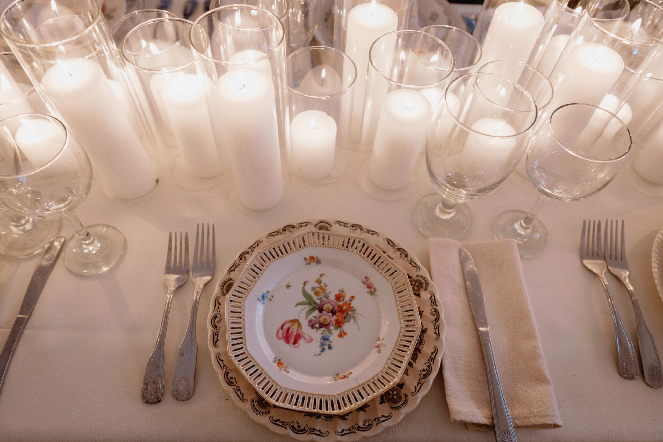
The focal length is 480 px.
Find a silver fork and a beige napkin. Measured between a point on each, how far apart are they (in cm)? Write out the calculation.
Silver fork: pixel (189, 338), depth ≈ 47.7 cm
Beige napkin: pixel (503, 338), depth ≈ 49.1 cm
Offset across the image ≈ 31.7 cm
Depth offset = 49.1 − 47.7 = 1.4 cm
Distance = √(offset across the image² + depth offset²) = √(31.7² + 1.4²) = 31.7 cm
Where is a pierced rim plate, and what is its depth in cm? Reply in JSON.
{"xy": [321, 322], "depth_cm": 49.7}
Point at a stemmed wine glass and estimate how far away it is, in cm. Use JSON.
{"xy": [472, 148], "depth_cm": 51.5}
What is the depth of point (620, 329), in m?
0.506
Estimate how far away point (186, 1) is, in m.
0.739
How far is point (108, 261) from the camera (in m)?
0.541
